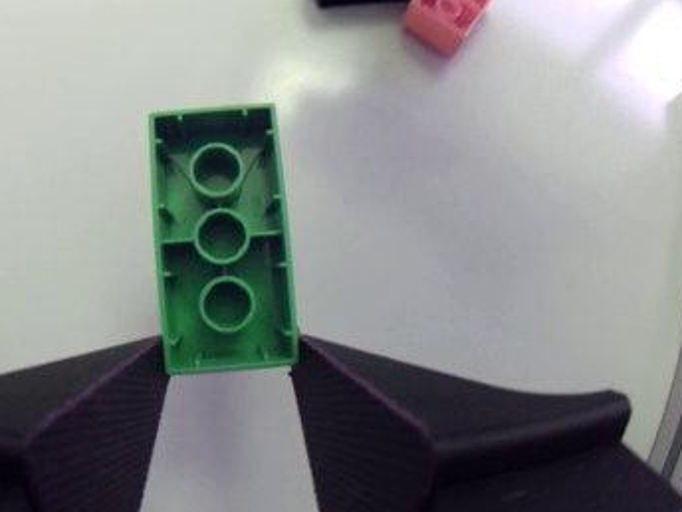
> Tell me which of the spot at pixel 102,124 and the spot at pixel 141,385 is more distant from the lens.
The spot at pixel 102,124
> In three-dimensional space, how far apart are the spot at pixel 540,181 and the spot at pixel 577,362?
8.9 centimeters
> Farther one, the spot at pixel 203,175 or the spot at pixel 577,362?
The spot at pixel 577,362
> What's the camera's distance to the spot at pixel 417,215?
19.2 centimeters
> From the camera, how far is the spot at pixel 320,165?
18.8 centimeters
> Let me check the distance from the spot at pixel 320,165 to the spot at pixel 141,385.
12.9 centimeters
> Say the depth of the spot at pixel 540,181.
21.1 centimeters
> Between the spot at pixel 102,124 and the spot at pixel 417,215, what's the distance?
14.4 centimeters
